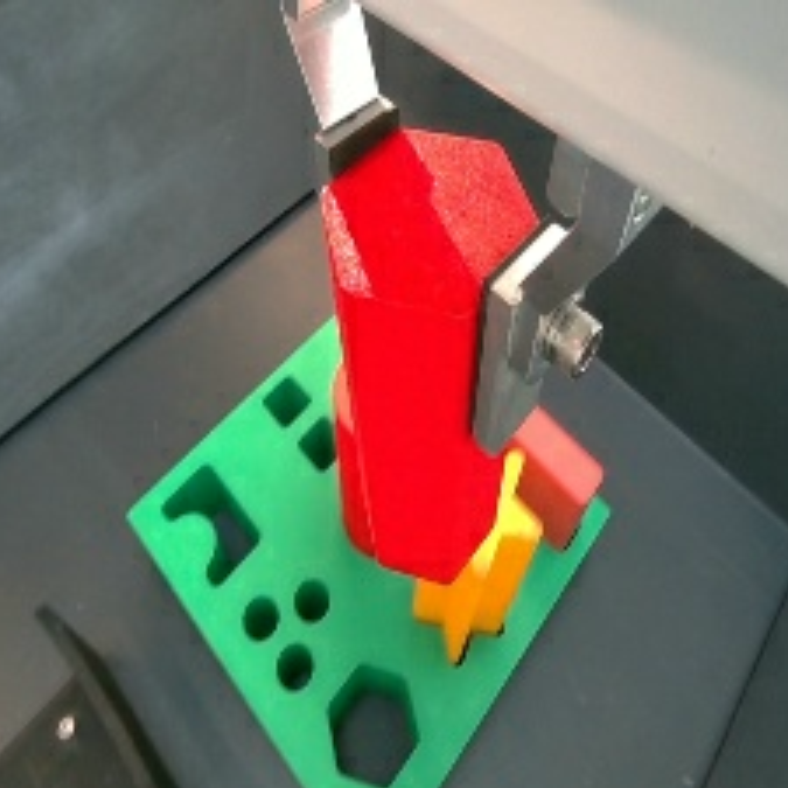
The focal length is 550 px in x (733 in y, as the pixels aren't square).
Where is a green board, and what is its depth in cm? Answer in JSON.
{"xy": [246, 530], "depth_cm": 38.7}
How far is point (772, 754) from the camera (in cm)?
33.3
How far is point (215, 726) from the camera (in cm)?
35.2
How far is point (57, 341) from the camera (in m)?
0.443
